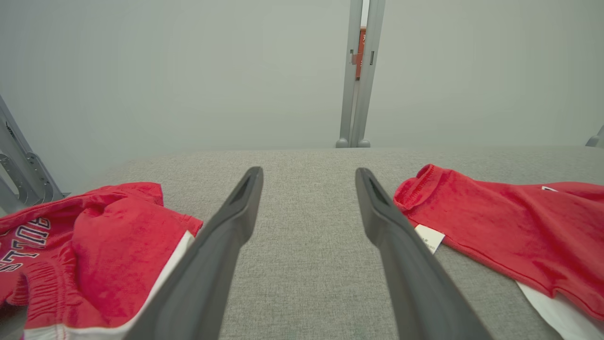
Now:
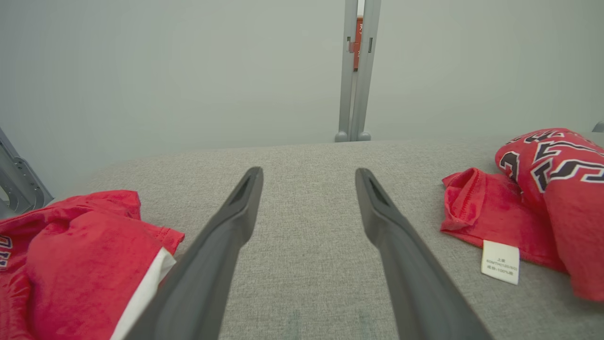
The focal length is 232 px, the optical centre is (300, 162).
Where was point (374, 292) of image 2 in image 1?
[366, 276]
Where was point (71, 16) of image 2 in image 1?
[92, 21]
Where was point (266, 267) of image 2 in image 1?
[273, 254]
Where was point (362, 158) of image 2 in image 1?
[361, 163]
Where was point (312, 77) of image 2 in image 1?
[316, 86]
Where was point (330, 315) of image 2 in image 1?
[328, 293]
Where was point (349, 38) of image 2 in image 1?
[352, 50]
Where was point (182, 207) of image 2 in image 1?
[196, 201]
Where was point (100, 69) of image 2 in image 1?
[116, 72]
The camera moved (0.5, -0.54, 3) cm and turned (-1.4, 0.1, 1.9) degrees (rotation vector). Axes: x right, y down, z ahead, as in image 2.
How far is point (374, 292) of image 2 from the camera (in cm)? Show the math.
Same point in image 1: (366, 276)
Lens distortion: small
With the camera's turn undone = (366, 276) rotated by (1.4, -0.1, -1.9) degrees = (368, 267)
Shift in y = 267 - 292 = -25 px
Pixels from centre = 267 - 162 = 105 px
Depth = (focal length * move down - pixels from centre * move ahead) / shift = (232 * (-0.54) - 105 * 3) / (-25) = (-125.28 - 315) / (-25) = -440.28 / (-25) = 17.6 cm
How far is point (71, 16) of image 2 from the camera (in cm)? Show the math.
Same point in image 1: (92, 21)
Lens distortion: too large to triangulate
Depth by eye: about 50.3 cm
